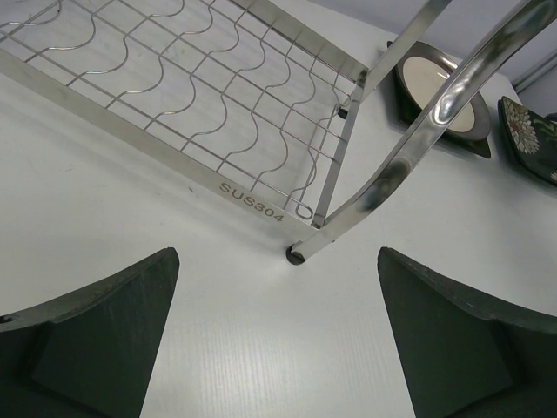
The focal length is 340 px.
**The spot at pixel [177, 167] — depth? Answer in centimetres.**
Looks like 31.7 cm.

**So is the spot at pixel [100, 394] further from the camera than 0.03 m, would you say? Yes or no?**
Yes.

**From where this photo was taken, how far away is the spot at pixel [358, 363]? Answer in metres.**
Somewhere near 0.355 m.

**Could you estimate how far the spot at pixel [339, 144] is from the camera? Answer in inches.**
It's about 16.1 in away.

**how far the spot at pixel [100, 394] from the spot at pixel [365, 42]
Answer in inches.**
They're about 28.0 in apart.

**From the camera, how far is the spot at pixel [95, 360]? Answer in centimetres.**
The depth is 8.4 cm.

